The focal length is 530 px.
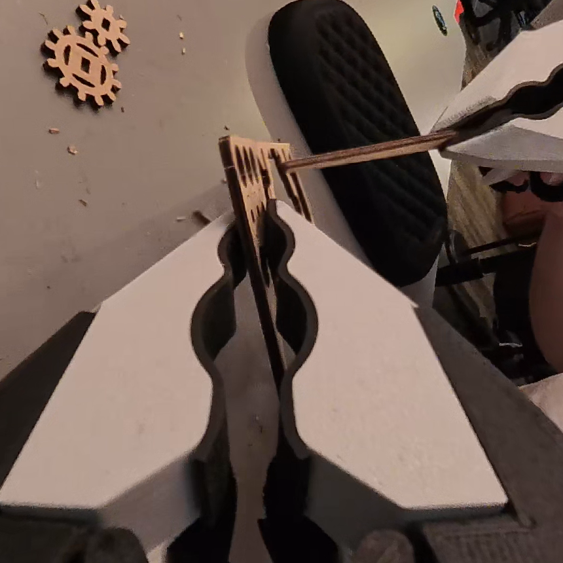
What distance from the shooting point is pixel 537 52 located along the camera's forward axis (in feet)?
0.682

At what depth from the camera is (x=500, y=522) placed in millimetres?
65

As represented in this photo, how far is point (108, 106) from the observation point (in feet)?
0.611

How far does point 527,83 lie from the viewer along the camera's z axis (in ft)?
0.664

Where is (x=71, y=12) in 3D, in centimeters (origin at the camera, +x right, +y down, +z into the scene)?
(-7.6, -9.7, 18.2)

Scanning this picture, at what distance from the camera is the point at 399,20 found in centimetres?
47.0

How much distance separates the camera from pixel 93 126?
0.179 meters

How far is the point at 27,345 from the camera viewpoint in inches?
5.69

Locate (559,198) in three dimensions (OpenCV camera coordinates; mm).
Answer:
(129, -40, 249)

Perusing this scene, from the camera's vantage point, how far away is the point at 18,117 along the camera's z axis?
0.157 metres

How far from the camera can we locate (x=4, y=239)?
5.75 inches
